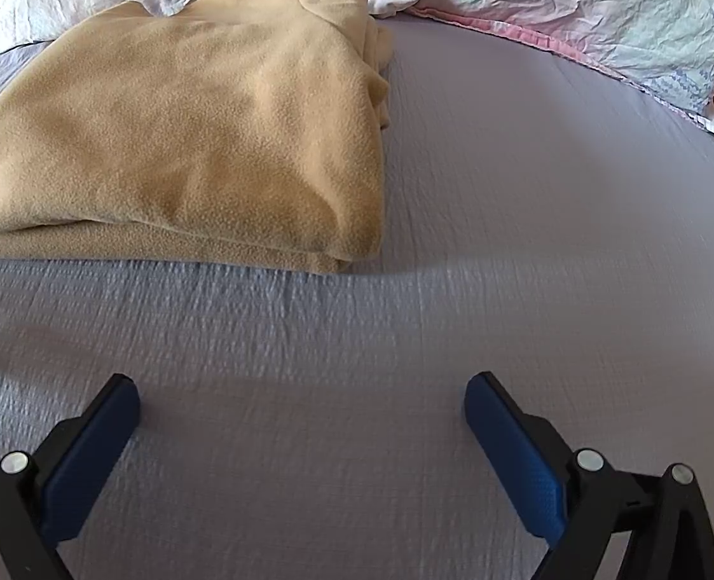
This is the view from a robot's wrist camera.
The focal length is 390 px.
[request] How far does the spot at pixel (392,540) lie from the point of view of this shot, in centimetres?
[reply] about 9.3 cm
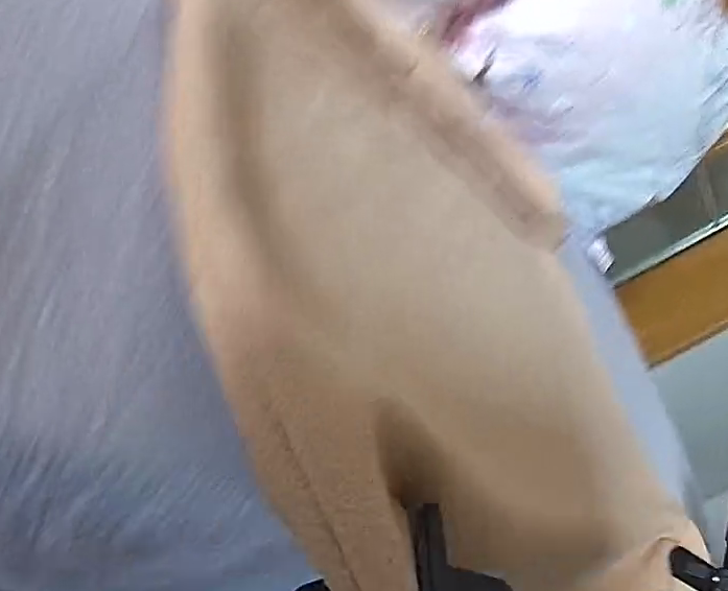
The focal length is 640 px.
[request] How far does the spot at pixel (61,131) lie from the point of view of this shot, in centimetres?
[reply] about 11.4 cm
